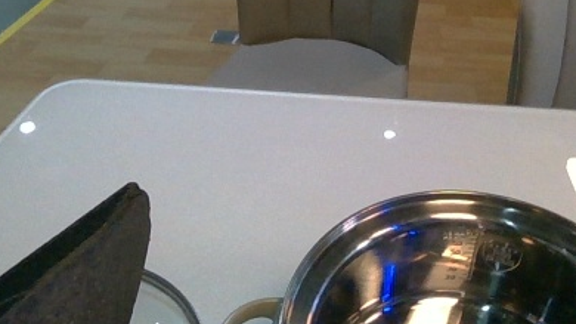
Q1. Determine the axial distance between the fingertips and the pot @ (x=485, y=314). (Unit: inches)
A1. Approx. 8.1 inches

Q2. I need to point straight at the pot @ (x=485, y=314). How much left/right, how much up/down, in inches?
A2. Right 3.9 inches / down 11.2 inches

